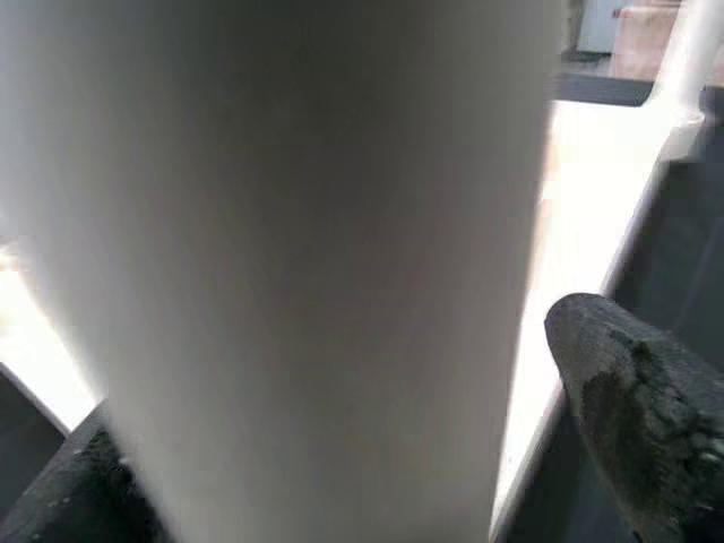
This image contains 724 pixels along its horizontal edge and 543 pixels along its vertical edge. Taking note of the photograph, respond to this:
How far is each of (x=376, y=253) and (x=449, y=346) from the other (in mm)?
24

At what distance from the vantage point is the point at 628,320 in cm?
8.2

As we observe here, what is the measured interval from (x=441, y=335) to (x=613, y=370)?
0.028 metres

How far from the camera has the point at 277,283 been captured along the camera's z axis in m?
0.064

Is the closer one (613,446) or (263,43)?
(263,43)

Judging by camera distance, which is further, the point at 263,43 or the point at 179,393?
the point at 179,393

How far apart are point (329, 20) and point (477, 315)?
0.163 feet

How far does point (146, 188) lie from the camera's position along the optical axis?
0.062 m

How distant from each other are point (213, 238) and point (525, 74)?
0.045 m

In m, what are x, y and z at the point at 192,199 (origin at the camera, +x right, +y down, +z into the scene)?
(-0.023, -0.009, 0.061)

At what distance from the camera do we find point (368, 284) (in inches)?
2.59

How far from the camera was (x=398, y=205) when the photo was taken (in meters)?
0.060

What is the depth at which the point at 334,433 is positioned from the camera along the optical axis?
0.075 m

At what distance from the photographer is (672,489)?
6.3cm

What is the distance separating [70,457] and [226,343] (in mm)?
34

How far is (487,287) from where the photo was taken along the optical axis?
75 mm

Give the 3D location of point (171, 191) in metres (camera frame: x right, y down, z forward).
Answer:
(-0.026, -0.010, 0.061)

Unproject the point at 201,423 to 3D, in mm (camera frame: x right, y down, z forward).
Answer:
(-27, 26, 75)

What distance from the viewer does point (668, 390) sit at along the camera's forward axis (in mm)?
65
